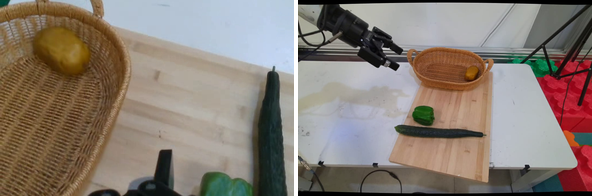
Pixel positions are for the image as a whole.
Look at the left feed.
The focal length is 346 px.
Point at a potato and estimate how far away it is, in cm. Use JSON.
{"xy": [61, 49], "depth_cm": 52.0}
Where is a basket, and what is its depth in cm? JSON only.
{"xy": [112, 84], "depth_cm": 54.6}
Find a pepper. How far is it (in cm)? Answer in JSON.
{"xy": [226, 192], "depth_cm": 41.4}
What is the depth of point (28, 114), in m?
0.512
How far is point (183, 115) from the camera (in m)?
0.543
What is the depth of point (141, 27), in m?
0.664
